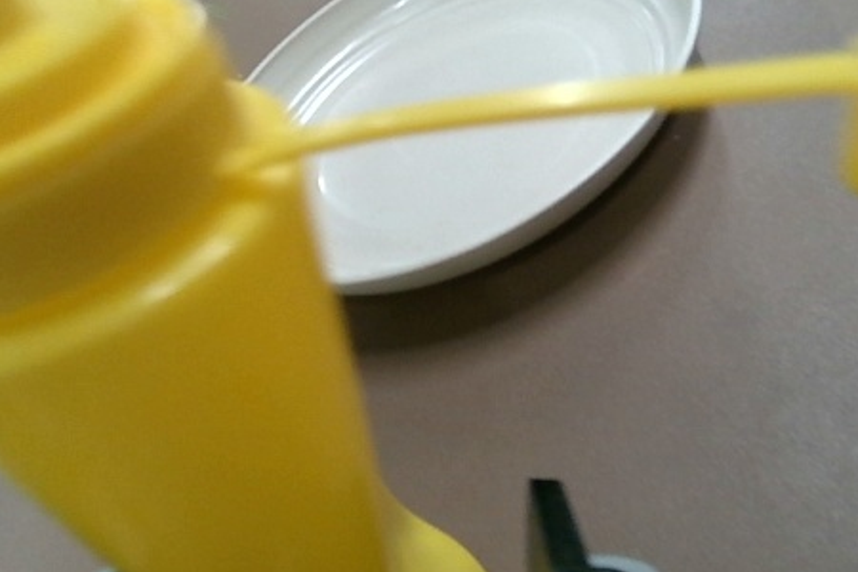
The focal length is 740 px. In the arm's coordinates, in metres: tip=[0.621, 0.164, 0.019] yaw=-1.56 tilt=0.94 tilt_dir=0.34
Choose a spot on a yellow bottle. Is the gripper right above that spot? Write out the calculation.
Yellow bottle: at (105, 307)
Where the gripper would land: (400, 514)
Error right in the picture ≈ 0.028 m, ignoring height (the point only appears left of the landing spot because of the viewpoint)
Error up in the picture ≈ -0.027 m, ignoring height (the point only appears above the landing spot because of the viewpoint)
Picture right, in the arm's axes = (cos(yaw), sin(yaw)) = (cos(-1.56), sin(-1.56)) = (0.011, -1.000)
Picture up, in the arm's axes = (-sin(yaw), cos(yaw)) = (1.000, 0.011)
Move = error right * picture right + error up * picture up = 0.028 * (0.011, -1.000) + (-0.027) * (1.000, 0.011) = (-0.027, -0.028) m
Goal = tip + move = (0.621, 0.164) + (-0.027, -0.028) = (0.594, 0.136) m
Length of the move = sqrt((-0.027)^2 + (-0.028)^2) = 0.039 m
Lined up (within 0.02 m)? 0.039 >= 0.02, so no
